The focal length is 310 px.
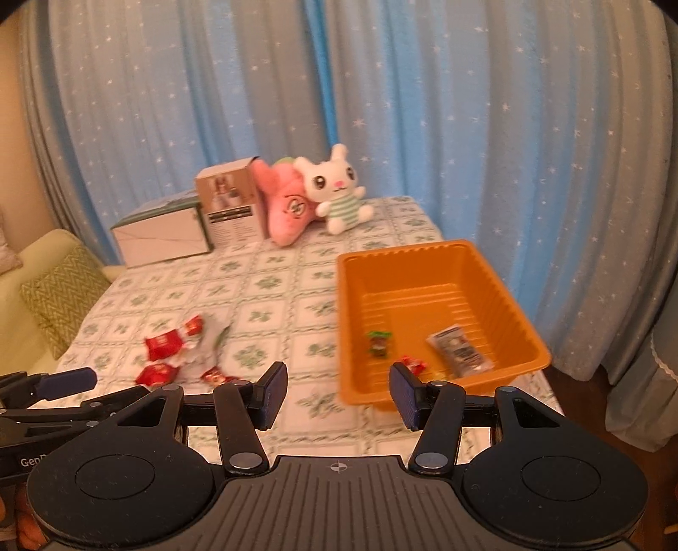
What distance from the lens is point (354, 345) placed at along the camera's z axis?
13.50 inches

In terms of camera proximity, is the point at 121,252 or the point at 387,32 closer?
the point at 387,32

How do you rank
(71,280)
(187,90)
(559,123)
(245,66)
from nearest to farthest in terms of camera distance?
(559,123) < (245,66) < (187,90) < (71,280)

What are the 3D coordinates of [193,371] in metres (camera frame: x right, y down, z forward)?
(-0.204, 0.110, 0.408)

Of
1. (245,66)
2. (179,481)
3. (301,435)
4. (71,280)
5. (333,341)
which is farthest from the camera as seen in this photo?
(71,280)

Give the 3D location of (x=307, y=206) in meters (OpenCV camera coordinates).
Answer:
(-0.066, -0.193, 0.686)

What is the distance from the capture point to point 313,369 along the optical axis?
38.6 cm

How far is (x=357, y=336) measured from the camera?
372 mm

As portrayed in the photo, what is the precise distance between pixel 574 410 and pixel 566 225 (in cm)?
72.3

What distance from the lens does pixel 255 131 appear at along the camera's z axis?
2.766 feet

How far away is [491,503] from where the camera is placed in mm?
42

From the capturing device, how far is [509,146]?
27.14 inches

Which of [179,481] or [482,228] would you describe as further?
[482,228]

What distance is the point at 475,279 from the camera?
0.424 meters

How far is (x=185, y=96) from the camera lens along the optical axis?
796 mm

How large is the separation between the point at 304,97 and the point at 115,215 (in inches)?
40.94

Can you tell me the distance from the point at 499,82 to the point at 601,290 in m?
0.756

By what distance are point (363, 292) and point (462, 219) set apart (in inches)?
22.26

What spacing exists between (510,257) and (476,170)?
0.947ft

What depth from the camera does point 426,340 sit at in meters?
0.400

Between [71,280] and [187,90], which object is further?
[71,280]

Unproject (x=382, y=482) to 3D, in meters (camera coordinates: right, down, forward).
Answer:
(0.008, 0.035, 0.051)

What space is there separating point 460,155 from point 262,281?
631 mm
